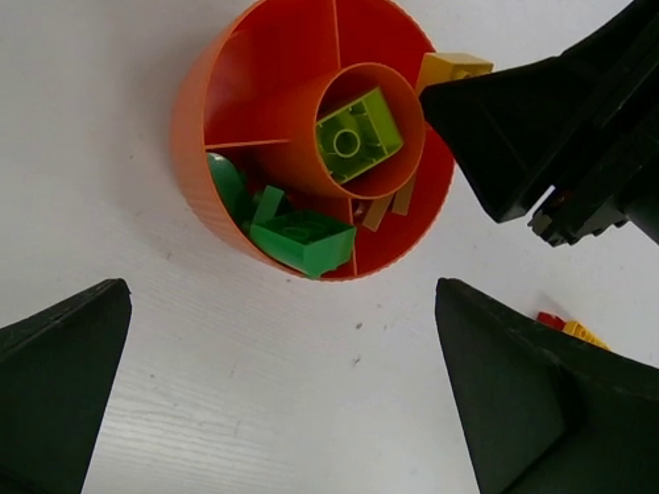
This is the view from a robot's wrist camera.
- Is the surface at (368, 75) set back farther from the camera than the surface at (169, 353)?
- No
- which of the surface at (414, 362) and the surface at (471, 366) does the camera see from farther away
- The surface at (414, 362)
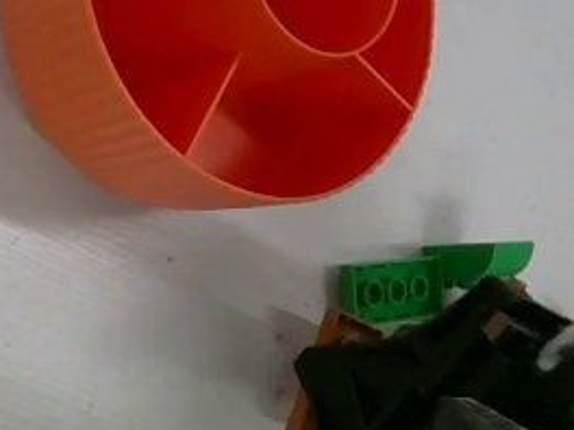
- Is the surface at (118, 415) set back farther from the camera than the surface at (538, 111)?
- No
